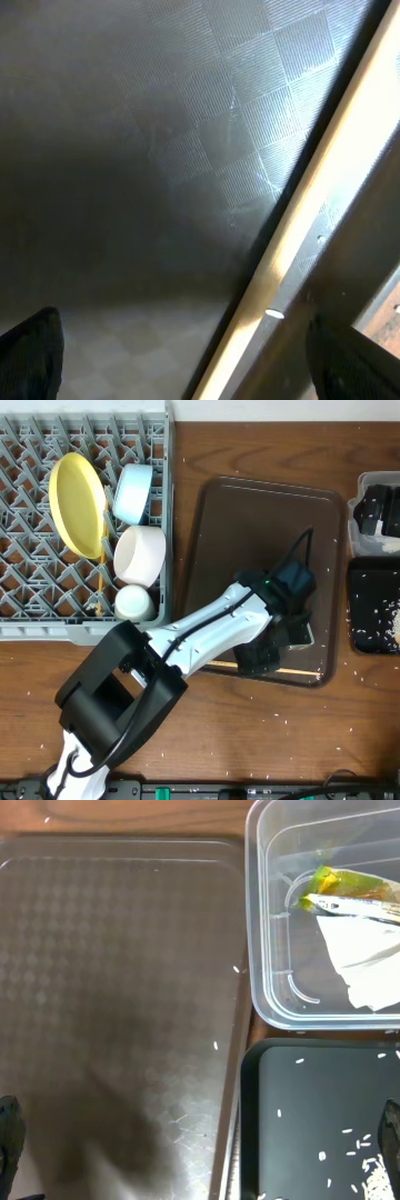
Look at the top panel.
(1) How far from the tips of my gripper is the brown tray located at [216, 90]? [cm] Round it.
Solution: about 6 cm
